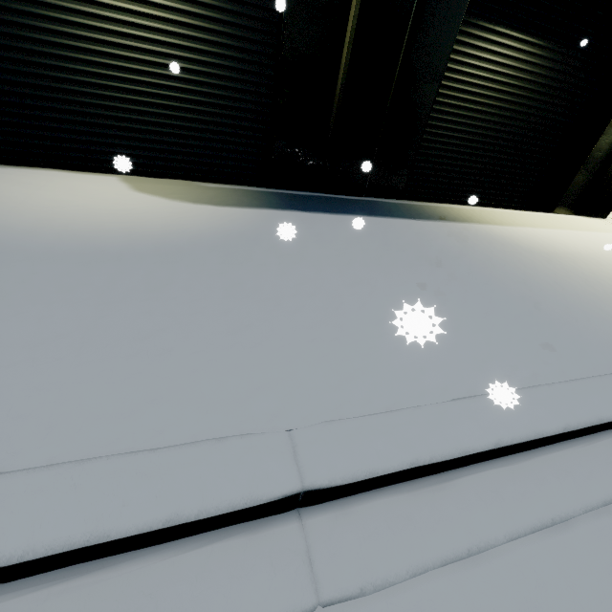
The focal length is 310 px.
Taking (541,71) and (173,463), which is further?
(541,71)

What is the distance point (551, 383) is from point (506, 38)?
6981 millimetres

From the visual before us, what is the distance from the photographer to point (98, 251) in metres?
3.04

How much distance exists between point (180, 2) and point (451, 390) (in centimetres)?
621

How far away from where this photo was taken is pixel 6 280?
248 cm

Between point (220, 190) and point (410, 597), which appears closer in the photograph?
point (410, 597)

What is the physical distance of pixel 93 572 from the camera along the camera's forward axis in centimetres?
132

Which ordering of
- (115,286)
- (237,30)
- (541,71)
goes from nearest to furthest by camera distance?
(115,286) < (237,30) < (541,71)

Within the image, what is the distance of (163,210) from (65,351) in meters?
2.66

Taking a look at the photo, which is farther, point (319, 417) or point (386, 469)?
point (319, 417)

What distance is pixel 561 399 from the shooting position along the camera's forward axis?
2348 mm

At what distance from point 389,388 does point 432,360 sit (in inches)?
23.0

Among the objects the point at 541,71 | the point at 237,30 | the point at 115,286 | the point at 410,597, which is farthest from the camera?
the point at 541,71

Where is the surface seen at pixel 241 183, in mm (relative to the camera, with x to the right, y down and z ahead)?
(-1294, -2464, 6137)

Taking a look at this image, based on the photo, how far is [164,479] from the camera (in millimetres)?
1452

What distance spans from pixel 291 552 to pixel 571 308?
4.17 m

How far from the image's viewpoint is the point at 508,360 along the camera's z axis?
268 cm

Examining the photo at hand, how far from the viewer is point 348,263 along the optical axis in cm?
374

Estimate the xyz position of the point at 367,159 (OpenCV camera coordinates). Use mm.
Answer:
(1211, -2882, 6008)

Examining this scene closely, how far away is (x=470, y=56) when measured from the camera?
5.93 metres

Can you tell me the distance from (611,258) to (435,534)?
6848 mm

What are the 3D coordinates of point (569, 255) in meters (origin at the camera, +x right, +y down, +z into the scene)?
(4.71, -0.90, 5.47)

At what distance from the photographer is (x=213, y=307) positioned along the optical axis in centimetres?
262
